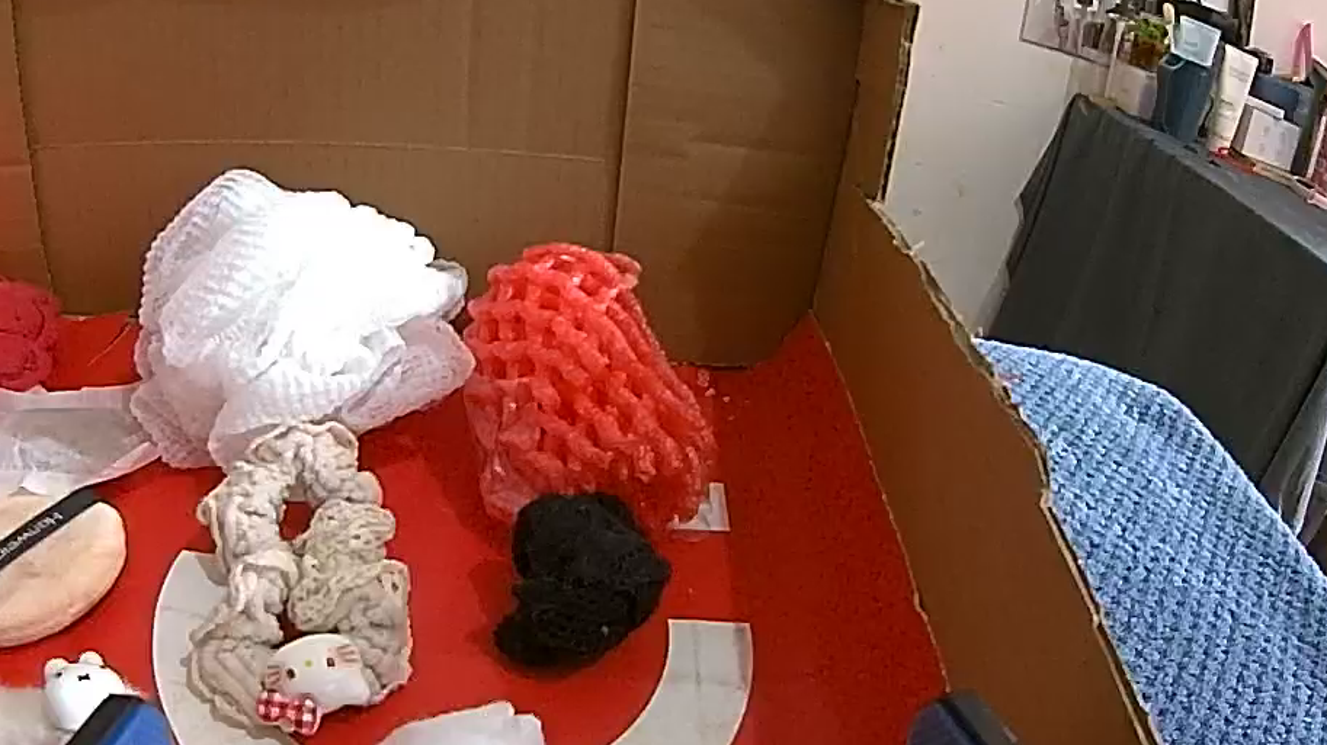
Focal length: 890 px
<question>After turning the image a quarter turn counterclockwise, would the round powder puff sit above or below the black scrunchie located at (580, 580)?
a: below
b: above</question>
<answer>a: below</answer>
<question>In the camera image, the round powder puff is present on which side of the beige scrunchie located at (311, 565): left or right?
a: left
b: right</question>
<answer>a: left</answer>
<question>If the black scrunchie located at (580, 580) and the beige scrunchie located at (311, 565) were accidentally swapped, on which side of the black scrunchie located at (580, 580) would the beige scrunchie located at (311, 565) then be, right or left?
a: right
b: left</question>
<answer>a: right</answer>
